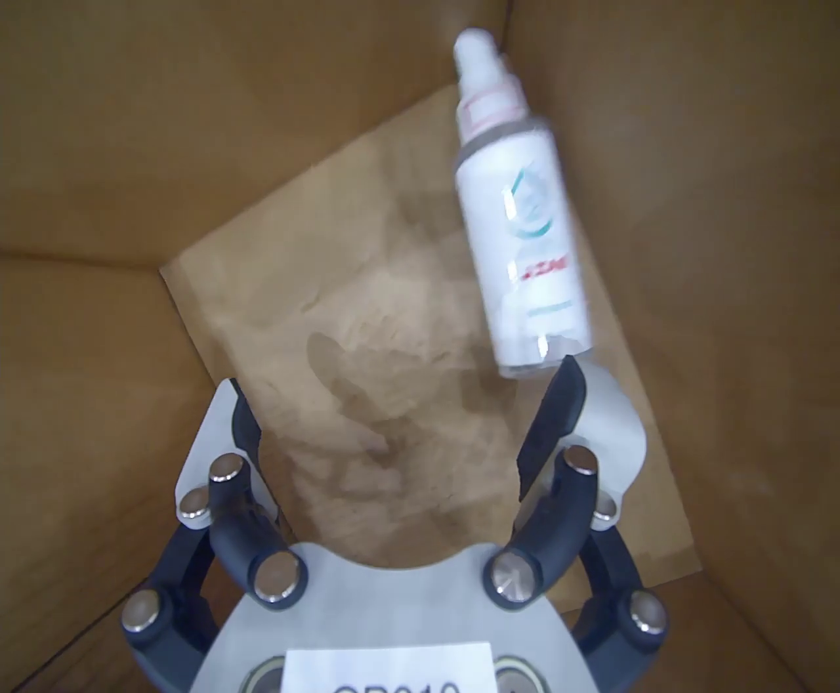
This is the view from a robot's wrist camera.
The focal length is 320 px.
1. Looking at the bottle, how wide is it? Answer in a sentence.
The bottle is approximately 41 millimetres in width.
